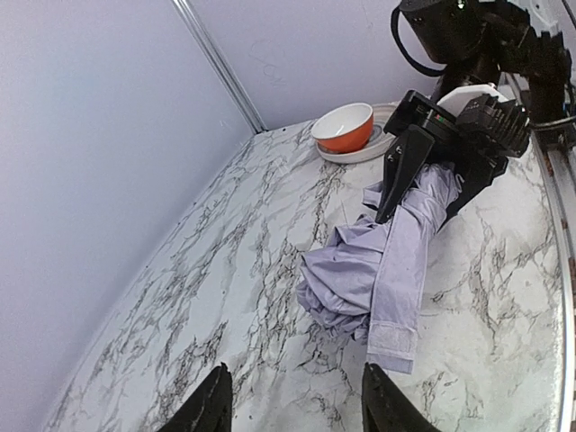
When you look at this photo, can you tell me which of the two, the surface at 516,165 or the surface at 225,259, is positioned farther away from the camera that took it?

The surface at 225,259

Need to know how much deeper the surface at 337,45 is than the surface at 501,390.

Approx. 476 mm

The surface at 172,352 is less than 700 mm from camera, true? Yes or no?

Yes

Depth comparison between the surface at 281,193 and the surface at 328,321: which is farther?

The surface at 281,193

